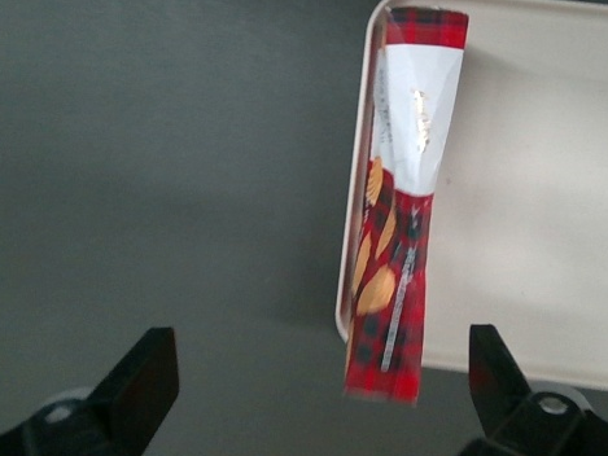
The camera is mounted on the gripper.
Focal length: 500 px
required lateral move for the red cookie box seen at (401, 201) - Right.
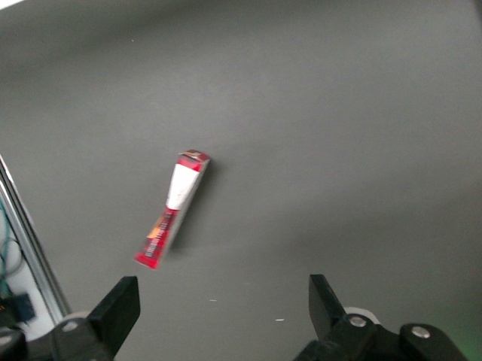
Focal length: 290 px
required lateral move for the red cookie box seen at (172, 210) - Left.
